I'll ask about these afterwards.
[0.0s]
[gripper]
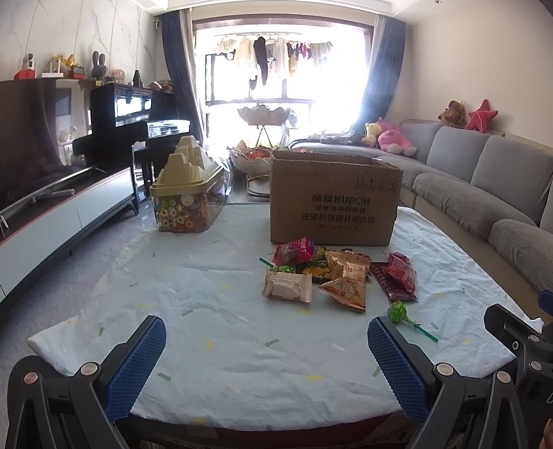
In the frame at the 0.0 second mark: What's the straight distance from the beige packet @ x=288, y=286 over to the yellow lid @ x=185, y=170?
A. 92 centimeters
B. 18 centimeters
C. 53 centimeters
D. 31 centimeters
D
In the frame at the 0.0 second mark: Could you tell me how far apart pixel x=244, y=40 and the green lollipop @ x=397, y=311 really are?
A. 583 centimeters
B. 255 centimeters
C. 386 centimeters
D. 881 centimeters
C
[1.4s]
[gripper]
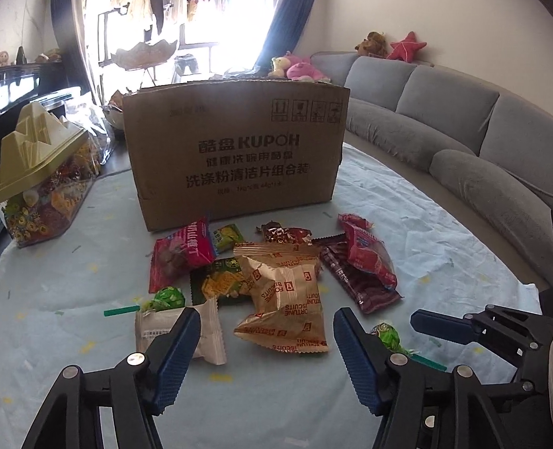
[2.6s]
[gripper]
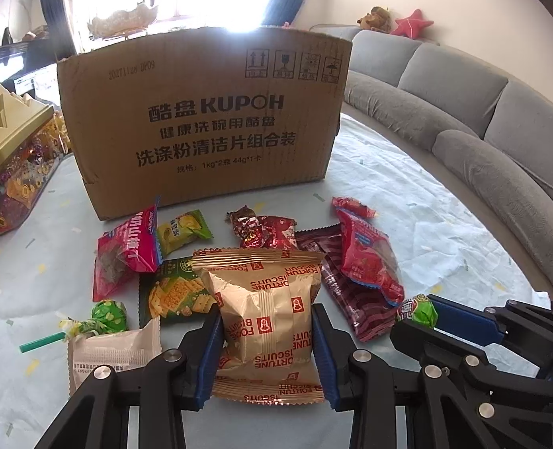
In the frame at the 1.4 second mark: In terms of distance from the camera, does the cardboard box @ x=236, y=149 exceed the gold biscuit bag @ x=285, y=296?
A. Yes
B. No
A
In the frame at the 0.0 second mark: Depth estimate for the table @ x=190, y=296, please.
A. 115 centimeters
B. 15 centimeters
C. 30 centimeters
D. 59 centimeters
C
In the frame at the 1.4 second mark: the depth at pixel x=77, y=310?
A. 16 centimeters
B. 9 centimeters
A
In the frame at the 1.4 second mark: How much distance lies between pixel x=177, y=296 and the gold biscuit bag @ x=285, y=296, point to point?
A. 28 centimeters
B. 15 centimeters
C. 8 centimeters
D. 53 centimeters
C
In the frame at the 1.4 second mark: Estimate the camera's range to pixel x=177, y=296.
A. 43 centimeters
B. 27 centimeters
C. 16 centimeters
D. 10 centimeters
C
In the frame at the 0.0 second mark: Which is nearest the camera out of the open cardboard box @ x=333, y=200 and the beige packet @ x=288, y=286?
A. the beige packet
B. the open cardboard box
A
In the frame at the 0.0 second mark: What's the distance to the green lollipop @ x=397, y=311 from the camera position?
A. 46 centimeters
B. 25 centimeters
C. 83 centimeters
B
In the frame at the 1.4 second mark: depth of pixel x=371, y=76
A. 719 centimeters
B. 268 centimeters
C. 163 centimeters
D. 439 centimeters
C
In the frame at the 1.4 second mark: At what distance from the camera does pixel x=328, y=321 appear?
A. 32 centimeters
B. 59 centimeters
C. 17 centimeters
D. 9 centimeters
C
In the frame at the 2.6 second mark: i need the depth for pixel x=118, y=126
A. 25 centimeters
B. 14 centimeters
B
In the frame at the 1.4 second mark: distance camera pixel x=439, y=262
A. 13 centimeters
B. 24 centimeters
B
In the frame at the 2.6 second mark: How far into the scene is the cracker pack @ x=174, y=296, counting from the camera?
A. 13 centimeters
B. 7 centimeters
A
